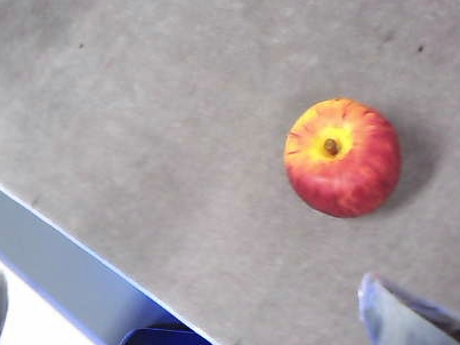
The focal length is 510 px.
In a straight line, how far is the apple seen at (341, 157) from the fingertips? 19.8 centimeters
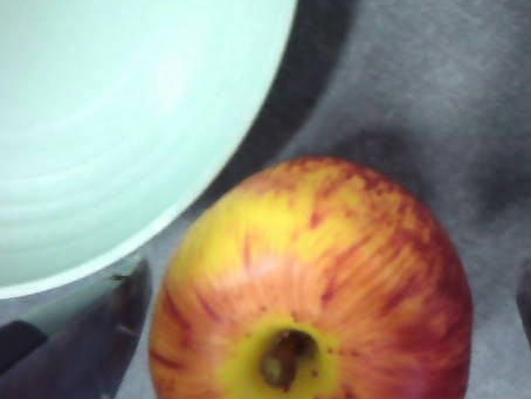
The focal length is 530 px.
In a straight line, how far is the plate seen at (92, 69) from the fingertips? 9.8 centimeters
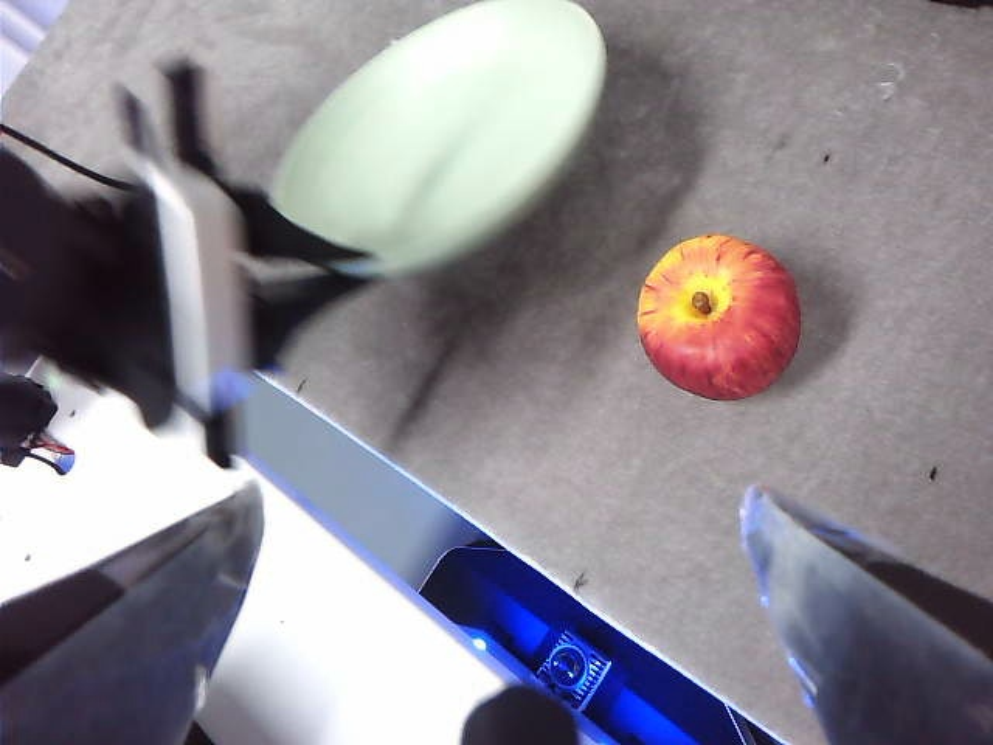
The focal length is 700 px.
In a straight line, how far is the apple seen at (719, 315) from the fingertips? 19.0 centimeters
